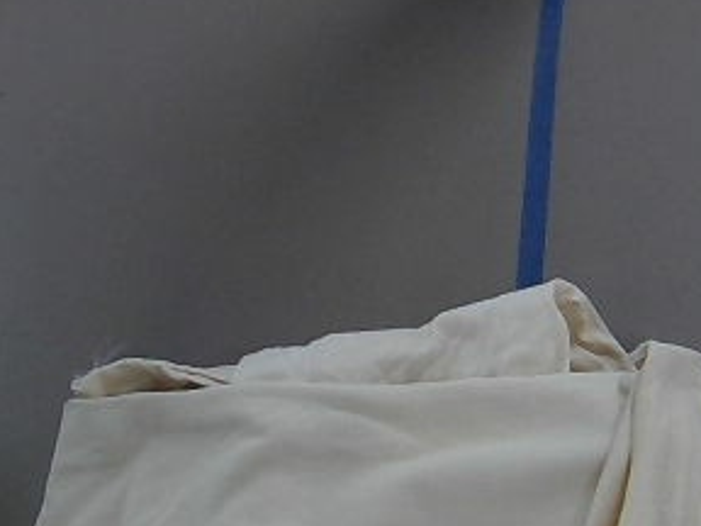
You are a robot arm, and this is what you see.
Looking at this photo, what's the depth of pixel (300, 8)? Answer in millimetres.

569

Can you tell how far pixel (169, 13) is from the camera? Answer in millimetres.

589

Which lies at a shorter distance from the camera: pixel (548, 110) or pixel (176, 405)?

pixel (176, 405)

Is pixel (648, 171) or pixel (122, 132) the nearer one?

pixel (648, 171)

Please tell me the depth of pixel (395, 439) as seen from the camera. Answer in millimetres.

409

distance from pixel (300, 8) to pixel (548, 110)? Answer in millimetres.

144

